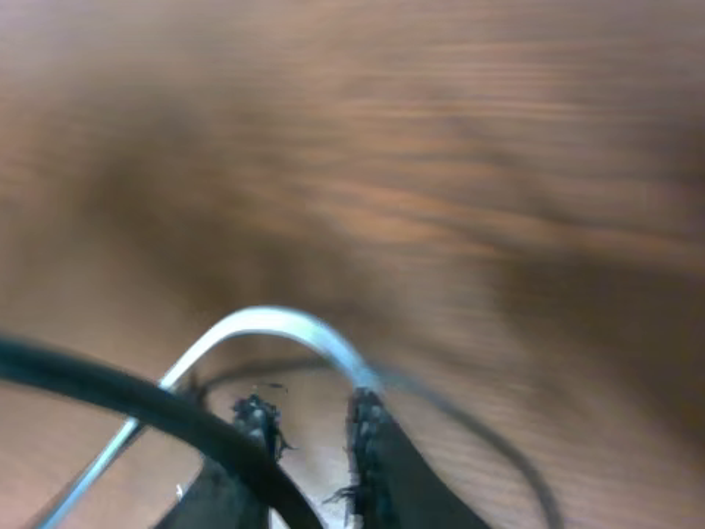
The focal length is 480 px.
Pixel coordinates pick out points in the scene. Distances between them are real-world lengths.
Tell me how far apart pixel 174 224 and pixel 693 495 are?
0.937 ft

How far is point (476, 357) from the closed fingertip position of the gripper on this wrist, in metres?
0.150

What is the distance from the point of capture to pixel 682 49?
0.249m

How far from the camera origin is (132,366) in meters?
0.269

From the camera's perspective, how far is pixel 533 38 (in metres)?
0.271

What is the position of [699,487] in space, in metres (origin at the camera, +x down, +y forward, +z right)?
(0.085, 0.197, 0.132)

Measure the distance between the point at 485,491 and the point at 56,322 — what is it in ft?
0.885

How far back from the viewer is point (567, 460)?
20.9cm

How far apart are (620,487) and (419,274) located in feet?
0.394

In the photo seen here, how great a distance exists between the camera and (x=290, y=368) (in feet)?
0.813

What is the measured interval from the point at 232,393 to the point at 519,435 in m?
0.141

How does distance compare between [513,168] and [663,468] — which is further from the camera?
[513,168]

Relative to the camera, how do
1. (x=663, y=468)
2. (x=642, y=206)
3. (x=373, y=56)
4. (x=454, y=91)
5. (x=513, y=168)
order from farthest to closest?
(x=373, y=56), (x=454, y=91), (x=513, y=168), (x=642, y=206), (x=663, y=468)

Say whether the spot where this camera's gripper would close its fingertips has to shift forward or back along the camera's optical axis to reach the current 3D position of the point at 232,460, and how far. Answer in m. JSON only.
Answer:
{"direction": "back", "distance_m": 0.025}

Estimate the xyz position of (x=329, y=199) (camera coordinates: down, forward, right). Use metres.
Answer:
(-0.037, 0.272, -0.014)

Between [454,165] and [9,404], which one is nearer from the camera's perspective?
[454,165]

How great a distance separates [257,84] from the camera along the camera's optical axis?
311 mm

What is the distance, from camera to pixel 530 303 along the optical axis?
23.0 cm

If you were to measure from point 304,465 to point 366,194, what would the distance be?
0.144m

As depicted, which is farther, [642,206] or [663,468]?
[642,206]

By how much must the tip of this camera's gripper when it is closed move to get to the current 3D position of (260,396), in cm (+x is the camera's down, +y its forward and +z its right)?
(3.4, 15.2, -3.8)

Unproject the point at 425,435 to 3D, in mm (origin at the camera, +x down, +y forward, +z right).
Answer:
(79, 224, 33)

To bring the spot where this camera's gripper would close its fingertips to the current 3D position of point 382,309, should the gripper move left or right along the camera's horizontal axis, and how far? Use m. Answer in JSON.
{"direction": "right", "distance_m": 0.025}

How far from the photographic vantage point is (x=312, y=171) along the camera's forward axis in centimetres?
28.0

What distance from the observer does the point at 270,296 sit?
262mm

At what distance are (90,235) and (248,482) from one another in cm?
29.4

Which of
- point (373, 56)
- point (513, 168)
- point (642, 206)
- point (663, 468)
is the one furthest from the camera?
point (373, 56)
